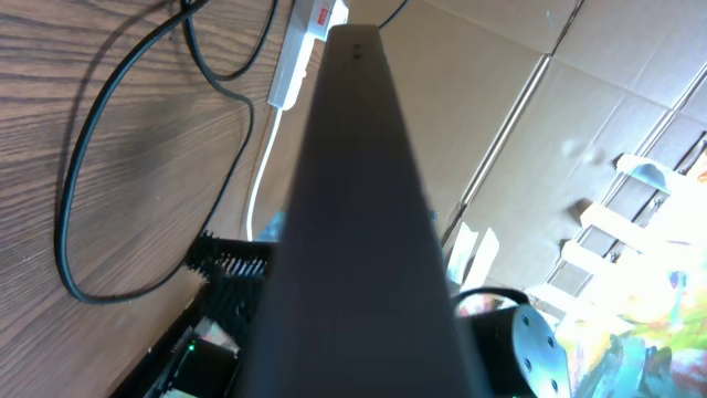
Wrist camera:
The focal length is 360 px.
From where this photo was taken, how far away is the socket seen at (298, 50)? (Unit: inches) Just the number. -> 17.4
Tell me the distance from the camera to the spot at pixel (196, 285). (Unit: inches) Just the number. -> 19.2
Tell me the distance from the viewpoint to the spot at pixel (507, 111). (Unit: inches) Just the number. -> 33.5
